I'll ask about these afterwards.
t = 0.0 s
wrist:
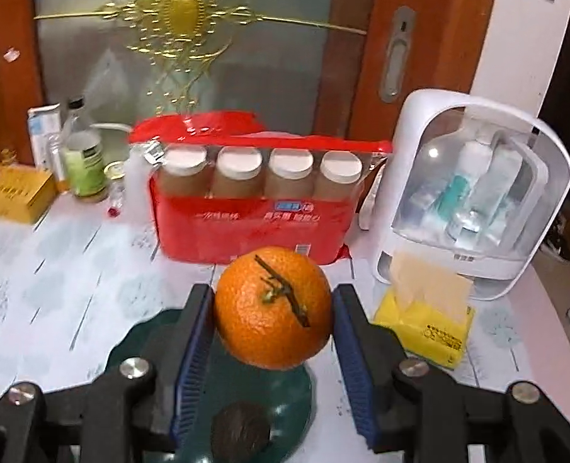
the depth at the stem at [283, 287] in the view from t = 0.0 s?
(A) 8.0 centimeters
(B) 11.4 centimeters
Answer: B
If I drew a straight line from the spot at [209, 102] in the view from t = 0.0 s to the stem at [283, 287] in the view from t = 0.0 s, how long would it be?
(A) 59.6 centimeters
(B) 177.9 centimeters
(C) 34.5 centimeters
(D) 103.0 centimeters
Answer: A
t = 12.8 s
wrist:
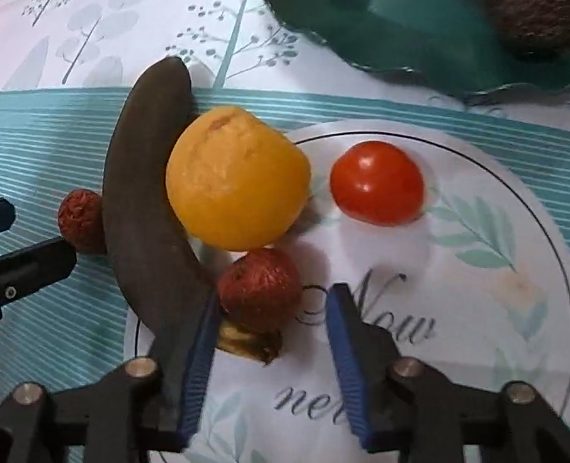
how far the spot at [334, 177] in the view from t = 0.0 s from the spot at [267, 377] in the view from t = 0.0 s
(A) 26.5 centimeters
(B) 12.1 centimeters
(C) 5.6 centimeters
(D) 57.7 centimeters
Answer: A
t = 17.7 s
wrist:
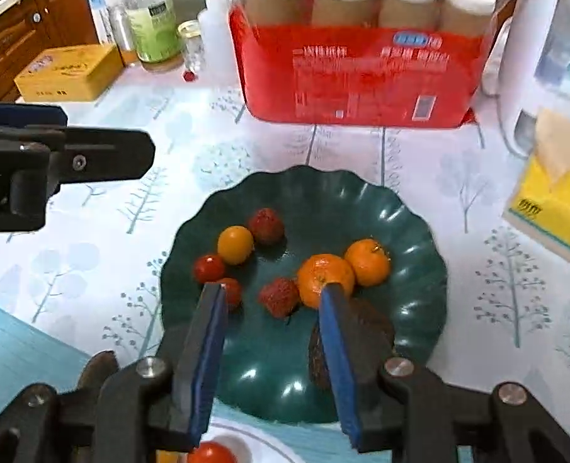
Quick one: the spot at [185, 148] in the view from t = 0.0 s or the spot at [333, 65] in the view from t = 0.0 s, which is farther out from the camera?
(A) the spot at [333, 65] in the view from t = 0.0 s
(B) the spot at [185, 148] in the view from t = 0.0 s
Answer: A
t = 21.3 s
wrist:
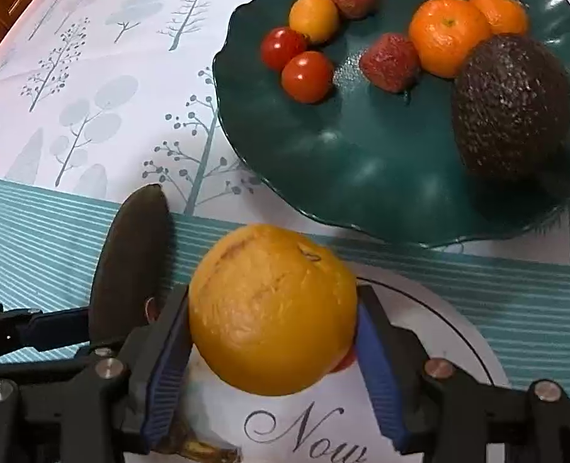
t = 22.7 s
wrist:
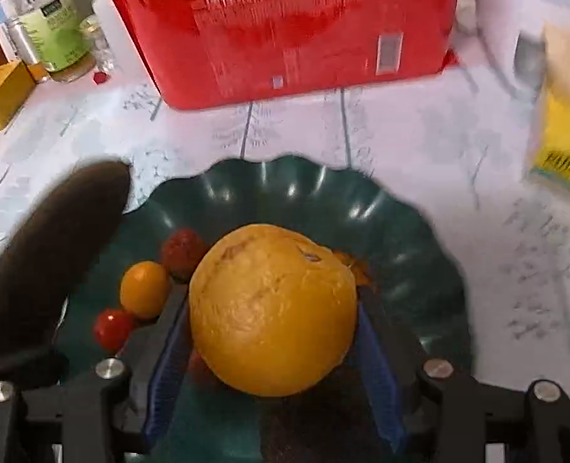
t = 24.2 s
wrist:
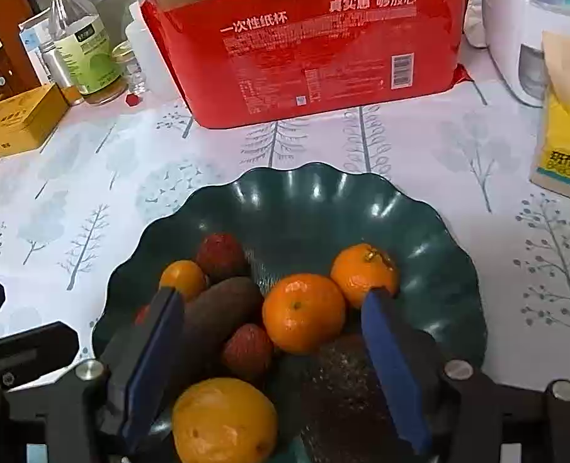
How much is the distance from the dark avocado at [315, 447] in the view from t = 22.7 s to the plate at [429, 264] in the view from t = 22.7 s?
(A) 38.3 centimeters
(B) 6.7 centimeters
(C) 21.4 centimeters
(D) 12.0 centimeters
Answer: D
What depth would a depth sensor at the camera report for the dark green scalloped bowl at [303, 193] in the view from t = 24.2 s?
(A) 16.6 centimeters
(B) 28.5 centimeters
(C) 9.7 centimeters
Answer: B
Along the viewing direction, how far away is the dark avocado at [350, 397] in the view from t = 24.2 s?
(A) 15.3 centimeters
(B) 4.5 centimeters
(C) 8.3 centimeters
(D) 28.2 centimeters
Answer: A
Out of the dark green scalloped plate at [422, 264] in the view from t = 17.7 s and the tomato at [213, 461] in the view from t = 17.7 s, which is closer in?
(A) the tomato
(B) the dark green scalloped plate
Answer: A
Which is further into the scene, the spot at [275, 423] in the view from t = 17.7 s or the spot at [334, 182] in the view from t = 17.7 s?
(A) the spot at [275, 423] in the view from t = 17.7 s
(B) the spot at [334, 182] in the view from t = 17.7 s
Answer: B
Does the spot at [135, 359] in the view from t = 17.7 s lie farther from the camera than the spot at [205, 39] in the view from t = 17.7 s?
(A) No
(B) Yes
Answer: A
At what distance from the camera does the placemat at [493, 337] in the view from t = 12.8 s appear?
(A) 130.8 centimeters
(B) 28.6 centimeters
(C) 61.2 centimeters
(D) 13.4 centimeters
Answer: D
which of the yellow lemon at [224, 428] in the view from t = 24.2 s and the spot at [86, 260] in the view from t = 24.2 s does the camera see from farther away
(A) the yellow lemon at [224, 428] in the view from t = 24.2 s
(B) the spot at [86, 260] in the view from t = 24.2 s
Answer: B
